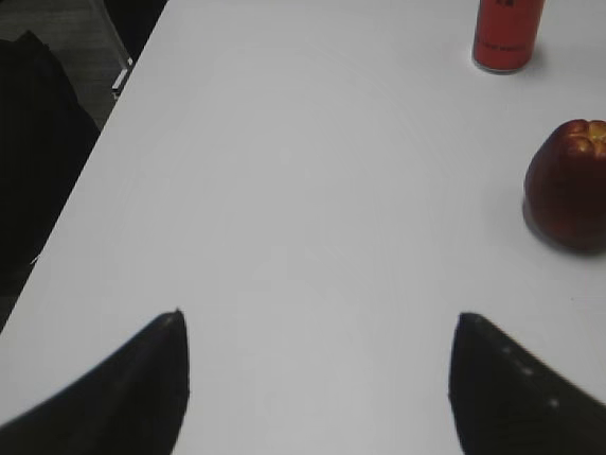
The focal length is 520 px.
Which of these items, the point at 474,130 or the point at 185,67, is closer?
the point at 474,130

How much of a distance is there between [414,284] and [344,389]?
0.286 feet

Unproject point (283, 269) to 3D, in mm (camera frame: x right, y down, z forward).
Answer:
(-14, 31, 381)

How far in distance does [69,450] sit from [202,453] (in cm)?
26.9

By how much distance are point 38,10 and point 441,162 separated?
7.021 ft

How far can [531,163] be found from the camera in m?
0.37

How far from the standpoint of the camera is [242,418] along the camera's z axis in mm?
323

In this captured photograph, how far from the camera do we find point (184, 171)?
44.8cm

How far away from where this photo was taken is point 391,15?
0.56m

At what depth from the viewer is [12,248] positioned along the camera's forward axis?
933mm

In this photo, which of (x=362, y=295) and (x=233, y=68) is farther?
(x=233, y=68)

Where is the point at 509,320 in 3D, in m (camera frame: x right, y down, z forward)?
(0.134, 0.060, 0.342)

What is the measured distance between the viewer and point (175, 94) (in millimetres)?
516

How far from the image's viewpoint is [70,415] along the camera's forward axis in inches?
3.03

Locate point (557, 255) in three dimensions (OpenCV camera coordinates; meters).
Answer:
(0.177, 0.019, 0.365)

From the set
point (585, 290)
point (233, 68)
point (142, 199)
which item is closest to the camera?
point (585, 290)

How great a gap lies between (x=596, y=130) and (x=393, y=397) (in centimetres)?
20.7

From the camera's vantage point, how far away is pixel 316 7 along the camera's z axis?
583mm

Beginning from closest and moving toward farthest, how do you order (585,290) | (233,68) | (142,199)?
(585,290)
(142,199)
(233,68)

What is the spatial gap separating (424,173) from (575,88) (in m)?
0.17

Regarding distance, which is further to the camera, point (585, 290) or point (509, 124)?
point (509, 124)

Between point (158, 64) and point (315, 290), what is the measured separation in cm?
32.6

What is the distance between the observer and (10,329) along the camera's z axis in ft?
1.22
